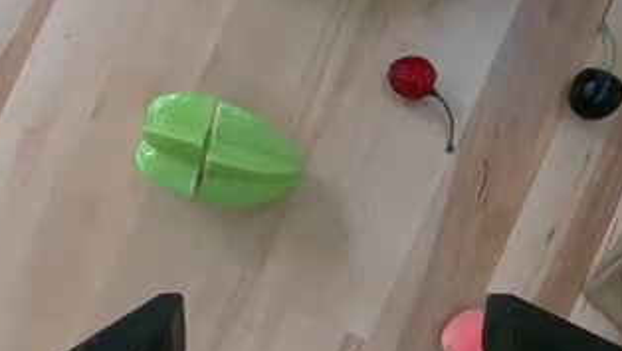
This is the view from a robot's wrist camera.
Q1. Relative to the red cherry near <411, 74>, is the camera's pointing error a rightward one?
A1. no

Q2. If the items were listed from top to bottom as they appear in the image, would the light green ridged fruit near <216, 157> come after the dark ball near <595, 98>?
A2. yes

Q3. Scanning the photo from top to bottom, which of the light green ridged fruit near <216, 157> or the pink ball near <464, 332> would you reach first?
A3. the light green ridged fruit

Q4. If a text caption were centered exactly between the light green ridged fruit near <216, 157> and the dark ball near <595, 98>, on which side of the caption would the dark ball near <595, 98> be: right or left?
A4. right

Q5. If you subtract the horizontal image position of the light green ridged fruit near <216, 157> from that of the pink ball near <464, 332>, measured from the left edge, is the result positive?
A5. yes

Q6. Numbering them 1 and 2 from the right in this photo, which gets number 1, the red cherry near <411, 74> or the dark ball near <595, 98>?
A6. the dark ball

